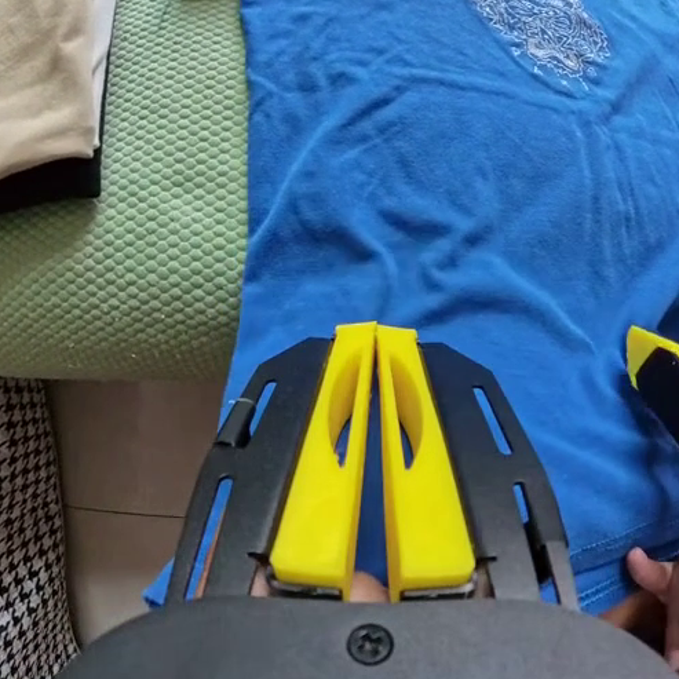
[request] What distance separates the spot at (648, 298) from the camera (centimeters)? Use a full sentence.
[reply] In this image, the depth of the spot at (648, 298) is roughly 20.6 cm.
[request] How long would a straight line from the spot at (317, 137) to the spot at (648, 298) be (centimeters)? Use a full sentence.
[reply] The distance from the spot at (317, 137) to the spot at (648, 298) is 23.4 cm.
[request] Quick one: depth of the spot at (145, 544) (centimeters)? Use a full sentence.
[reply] Looking through the camera, the spot at (145, 544) is about 59.0 cm away.
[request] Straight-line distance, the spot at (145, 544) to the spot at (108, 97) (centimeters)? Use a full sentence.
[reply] A straight line from the spot at (145, 544) to the spot at (108, 97) would be 67.6 cm long.
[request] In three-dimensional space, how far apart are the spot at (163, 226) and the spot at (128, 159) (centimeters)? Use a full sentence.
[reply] From the spot at (163, 226) to the spot at (128, 159) it is 5.0 cm.
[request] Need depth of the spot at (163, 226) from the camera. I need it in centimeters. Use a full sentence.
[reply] The camera's distance to the spot at (163, 226) comes out to 20.3 cm.
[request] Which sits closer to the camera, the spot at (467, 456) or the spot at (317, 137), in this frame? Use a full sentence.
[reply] When the spot at (467, 456) and the spot at (317, 137) are compared by distance to the camera, the closer is the spot at (467, 456).
